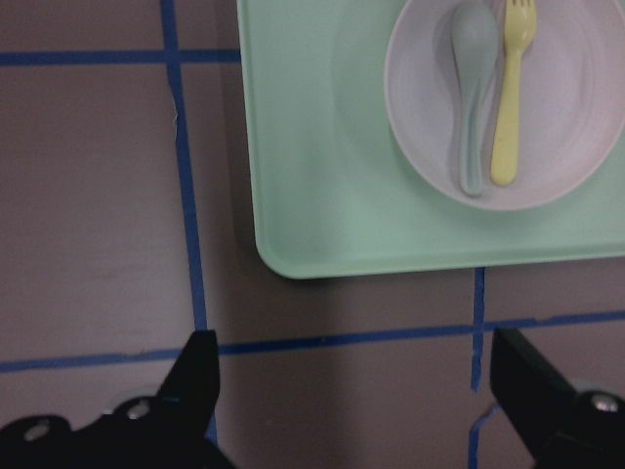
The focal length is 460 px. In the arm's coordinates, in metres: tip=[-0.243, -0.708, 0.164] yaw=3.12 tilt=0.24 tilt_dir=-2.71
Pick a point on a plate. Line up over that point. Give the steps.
Plate: pixel (573, 63)
Spot straight below the gripper: (285, 256)
Offset right in the image ≈ 0.227 m
Offset up in the image ≈ 0.148 m
Image right, in the arm's axes = (cos(yaw), sin(yaw)) = (cos(3.12), sin(3.12)) = (-1.000, 0.022)
Image up, in the arm's axes = (-sin(yaw), cos(yaw)) = (-0.022, -1.000)
Move = offset right × image right + offset up × image up = 0.227 × (-1.000, 0.022) + 0.148 × (-0.022, -1.000) = (-0.230, -0.143) m
Target = tip + move = (-0.243, -0.708) + (-0.230, -0.143) = (-0.473, -0.851) m
Length of the move = √((-0.230)² + (-0.143)²) = 0.271 m
Lined up to begin with (within 0.02 m)? 0.271 ≥ 0.02, so no
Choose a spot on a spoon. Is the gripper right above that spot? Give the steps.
Spoon: pixel (474, 23)
Spot straight below the gripper: (285, 256)
Offset right in the image ≈ 0.140 m
Offset up in the image ≈ 0.173 m
Image right, in the arm's axes = (cos(yaw), sin(yaw)) = (cos(3.12), sin(3.12)) = (-1.000, 0.022)
Image up, in the arm's axes = (-sin(yaw), cos(yaw)) = (-0.022, -1.000)
Move = offset right × image right + offset up × image up = 0.140 × (-1.000, 0.022) + 0.173 × (-0.022, -1.000) = (-0.144, -0.170) m
Target = tip + move = (-0.243, -0.708) + (-0.144, -0.170) = (-0.387, -0.878) m
Length of the move = √((-0.144)² + (-0.170)²) = 0.223 m
Lined up (within 0.02 m)? 0.223 ≥ 0.02, so no
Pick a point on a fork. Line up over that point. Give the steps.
Fork: pixel (520, 28)
Spot straight below the gripper: (285, 256)
Offset right in the image ≈ 0.177 m
Offset up in the image ≈ 0.171 m
Image right, in the arm's axes = (cos(yaw), sin(yaw)) = (cos(3.12), sin(3.12)) = (-1.000, 0.022)
Image up, in the arm's axes = (-sin(yaw), cos(yaw)) = (-0.022, -1.000)
Move = offset right × image right + offset up × image up = 0.177 × (-1.000, 0.022) + 0.171 × (-0.022, -1.000) = (-0.181, -0.167) m
Target = tip + move = (-0.243, -0.708) + (-0.181, -0.167) = (-0.424, -0.875) m
Length of the move = √((-0.181)² + (-0.167)²) = 0.246 m
Lined up to begin with (within 0.02 m)? 0.246 ≥ 0.02, so no
